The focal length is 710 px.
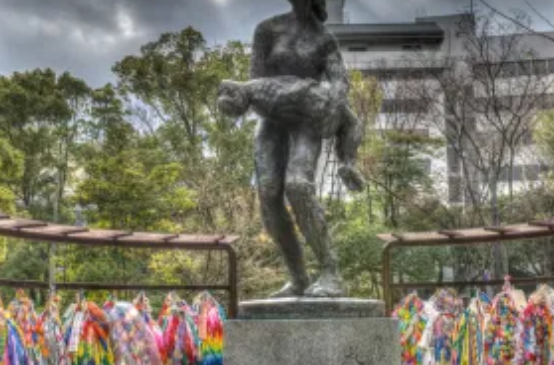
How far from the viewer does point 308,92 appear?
514 centimetres

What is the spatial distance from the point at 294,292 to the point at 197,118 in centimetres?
1887

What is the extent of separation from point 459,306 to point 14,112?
21.8m

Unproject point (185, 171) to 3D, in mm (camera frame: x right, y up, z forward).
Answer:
(-2518, 329, 19747)

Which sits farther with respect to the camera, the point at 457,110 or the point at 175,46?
the point at 175,46

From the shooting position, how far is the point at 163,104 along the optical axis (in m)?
24.2

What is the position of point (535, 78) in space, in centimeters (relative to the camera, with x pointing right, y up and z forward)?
(625, 253, 1680)

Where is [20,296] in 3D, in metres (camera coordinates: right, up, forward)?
(-2.07, -0.91, 5.87)

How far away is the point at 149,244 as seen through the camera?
6534 millimetres

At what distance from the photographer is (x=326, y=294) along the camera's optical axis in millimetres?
5093

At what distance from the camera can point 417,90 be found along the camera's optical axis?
1973 centimetres

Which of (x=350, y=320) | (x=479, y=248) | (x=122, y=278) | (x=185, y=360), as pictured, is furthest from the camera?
(x=479, y=248)

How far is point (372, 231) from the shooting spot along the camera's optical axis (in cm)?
2048

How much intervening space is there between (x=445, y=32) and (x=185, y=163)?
17.3m

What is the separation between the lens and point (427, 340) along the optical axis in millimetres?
6400

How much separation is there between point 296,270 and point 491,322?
2.10 metres

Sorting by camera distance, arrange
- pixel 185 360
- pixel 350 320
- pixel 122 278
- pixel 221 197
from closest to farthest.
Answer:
pixel 350 320 → pixel 185 360 → pixel 122 278 → pixel 221 197

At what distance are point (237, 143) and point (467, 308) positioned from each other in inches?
624

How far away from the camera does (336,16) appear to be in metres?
30.6

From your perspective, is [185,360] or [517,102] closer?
[185,360]

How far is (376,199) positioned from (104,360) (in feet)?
64.3

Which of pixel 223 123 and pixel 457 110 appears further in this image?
pixel 223 123

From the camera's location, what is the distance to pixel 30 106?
25.3 metres
